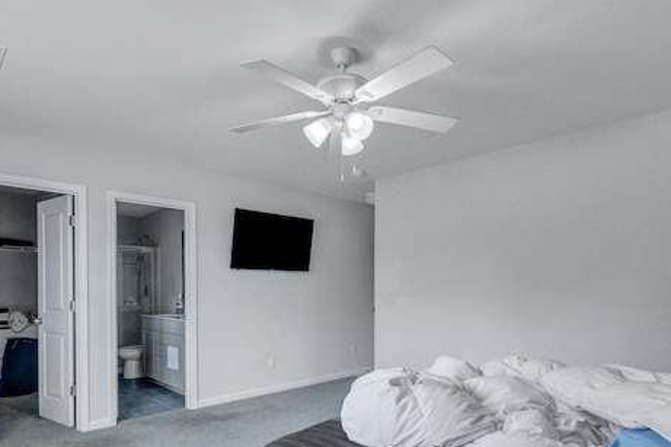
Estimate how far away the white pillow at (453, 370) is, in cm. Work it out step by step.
Edges: (432, 362), (480, 376)
Real span: about 21.4 cm
Apparent span = sqrt((480 - 432)^2 + (376 - 362)^2) = 50 px
Focal length: about 440 px
Depth = focal length * real span / apparent span = 440 * 21.4 / 50 = 188.3 cm
